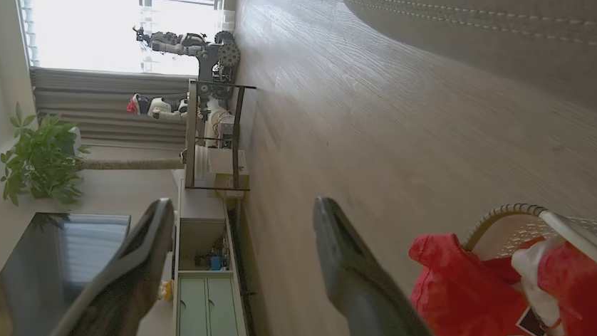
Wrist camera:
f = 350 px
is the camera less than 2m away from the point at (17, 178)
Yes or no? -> No
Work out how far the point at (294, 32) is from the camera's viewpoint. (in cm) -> 169.6cm
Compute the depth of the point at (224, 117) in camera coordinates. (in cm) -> 319.0cm
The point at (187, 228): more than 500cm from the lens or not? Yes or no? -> No
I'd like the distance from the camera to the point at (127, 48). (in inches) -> 147.9in
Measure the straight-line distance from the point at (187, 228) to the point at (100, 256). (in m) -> 0.711m
